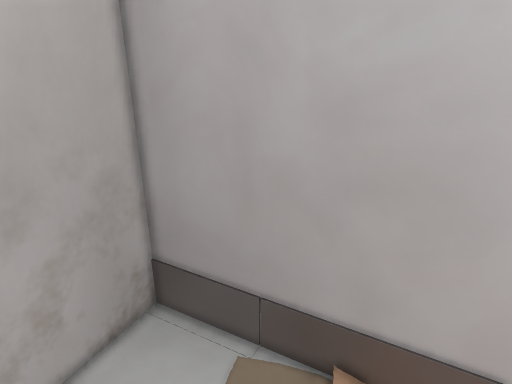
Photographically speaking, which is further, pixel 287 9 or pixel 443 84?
pixel 287 9

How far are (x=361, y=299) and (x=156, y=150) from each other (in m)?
0.564

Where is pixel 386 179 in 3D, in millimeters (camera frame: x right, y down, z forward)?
(227, -22, 678)

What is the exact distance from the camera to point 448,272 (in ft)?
2.249

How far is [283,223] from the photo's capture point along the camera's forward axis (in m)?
0.820

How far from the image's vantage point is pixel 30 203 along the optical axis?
733 mm

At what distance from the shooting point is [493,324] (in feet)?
2.232

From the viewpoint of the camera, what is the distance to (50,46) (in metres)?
0.707

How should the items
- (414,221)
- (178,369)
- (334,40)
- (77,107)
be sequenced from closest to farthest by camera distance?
1. (334,40)
2. (414,221)
3. (77,107)
4. (178,369)

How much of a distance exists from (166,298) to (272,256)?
15.93 inches

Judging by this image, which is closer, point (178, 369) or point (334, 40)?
point (334, 40)

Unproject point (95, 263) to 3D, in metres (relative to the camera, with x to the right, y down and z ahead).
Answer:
(-0.371, 0.165, 0.903)

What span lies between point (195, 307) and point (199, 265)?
0.138 metres

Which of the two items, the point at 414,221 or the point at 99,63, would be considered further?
the point at 99,63

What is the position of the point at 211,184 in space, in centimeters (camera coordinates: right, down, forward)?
(-10.0, -1.7, 87.7)

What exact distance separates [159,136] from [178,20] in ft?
0.847

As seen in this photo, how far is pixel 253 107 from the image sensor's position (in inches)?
29.68

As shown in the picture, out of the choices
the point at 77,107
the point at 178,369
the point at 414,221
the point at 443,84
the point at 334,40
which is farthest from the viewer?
the point at 178,369

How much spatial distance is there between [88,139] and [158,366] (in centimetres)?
54.9

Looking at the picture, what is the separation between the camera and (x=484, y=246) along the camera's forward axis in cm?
64.0

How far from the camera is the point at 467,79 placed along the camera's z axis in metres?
0.566

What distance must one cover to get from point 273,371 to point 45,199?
62.3 centimetres

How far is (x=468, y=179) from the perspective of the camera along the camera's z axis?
0.615m
